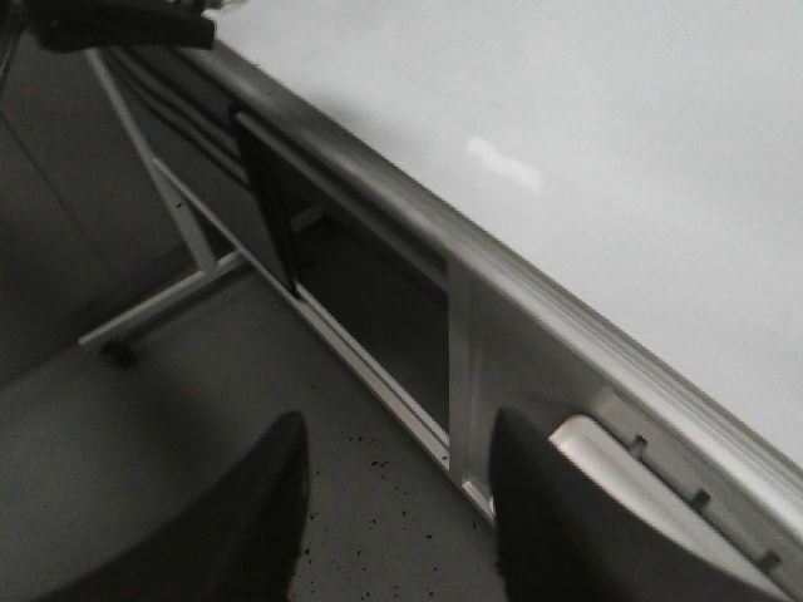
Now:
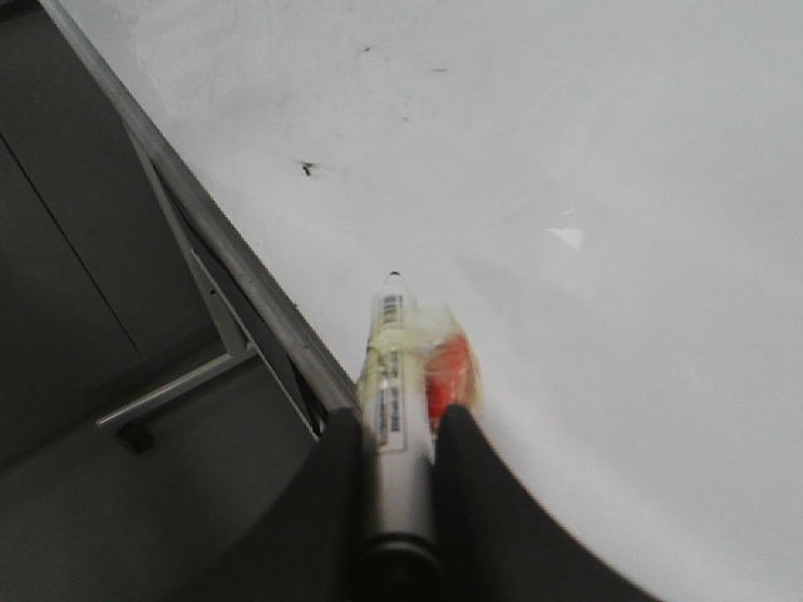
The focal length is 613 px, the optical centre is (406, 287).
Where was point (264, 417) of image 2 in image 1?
[242, 327]
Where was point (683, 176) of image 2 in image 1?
out of view
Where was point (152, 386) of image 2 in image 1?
[130, 307]
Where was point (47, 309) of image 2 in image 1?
[18, 224]
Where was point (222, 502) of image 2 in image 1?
[210, 404]
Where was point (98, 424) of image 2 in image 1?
[81, 343]
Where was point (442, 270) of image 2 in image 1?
out of view
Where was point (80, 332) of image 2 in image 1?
[54, 250]
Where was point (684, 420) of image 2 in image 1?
[563, 23]
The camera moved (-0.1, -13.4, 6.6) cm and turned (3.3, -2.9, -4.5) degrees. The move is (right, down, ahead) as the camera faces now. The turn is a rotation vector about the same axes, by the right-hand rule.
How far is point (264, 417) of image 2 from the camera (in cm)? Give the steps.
In image 1: (242, 327)
Lens distortion: small
Without the rotation = (242, 327) rotated by (-3.3, 2.9, 4.5) degrees = (270, 350)
Parallax in y = 350 − 417 = -67 px
Pixels from centre = 350 − 287 = 63 px
Depth = (focal length × move down − pixels from centre × move ahead) / parallax = (613 × (-13.4) − 63 × 6.6) / (-67) = (-8214.2 − 415.8) / (-67) = -8630 / (-67) = 128.8 cm
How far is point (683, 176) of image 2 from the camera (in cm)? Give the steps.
In image 1: out of view, so can't triangulate
Estimated depth ≈ 21.0 cm
